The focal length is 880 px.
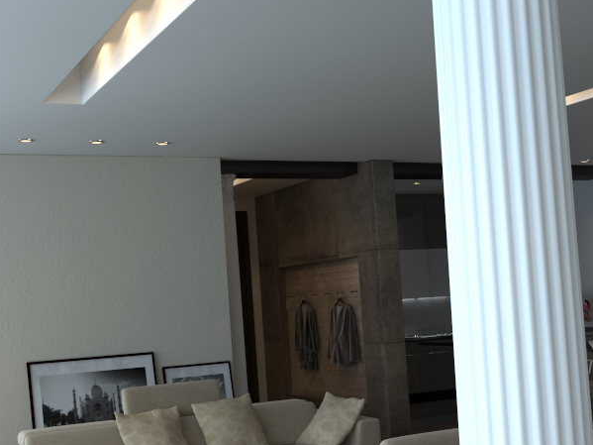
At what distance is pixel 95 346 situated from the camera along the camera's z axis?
7.91 m

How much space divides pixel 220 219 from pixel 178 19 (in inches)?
166

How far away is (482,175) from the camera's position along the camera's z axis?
1.14 metres

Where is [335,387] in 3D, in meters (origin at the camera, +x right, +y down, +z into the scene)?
(0.46, 1.98, 10.51)

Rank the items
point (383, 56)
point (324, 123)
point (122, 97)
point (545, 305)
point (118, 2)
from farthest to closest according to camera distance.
point (324, 123)
point (122, 97)
point (383, 56)
point (118, 2)
point (545, 305)

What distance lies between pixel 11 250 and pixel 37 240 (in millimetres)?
245

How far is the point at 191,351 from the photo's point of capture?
27.4ft

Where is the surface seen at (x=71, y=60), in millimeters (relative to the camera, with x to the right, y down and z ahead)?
(-1309, -938, 5120)

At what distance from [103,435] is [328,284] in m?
4.77

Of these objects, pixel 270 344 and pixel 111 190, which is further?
pixel 270 344

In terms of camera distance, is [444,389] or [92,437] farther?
[444,389]

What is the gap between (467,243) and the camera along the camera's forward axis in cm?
115

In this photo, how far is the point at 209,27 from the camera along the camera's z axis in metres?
4.72

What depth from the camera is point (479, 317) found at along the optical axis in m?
1.13

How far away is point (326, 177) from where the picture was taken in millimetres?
9982

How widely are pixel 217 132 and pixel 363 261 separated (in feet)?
9.51

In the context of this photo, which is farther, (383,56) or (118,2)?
(383,56)

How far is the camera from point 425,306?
13.4 meters

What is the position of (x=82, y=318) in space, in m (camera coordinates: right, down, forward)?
(-1.95, 0.87, 7.89)

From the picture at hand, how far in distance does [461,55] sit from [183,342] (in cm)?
741

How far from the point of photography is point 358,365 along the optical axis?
32.9ft

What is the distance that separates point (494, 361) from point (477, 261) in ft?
0.42

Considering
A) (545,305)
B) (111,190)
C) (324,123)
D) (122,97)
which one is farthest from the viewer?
(111,190)
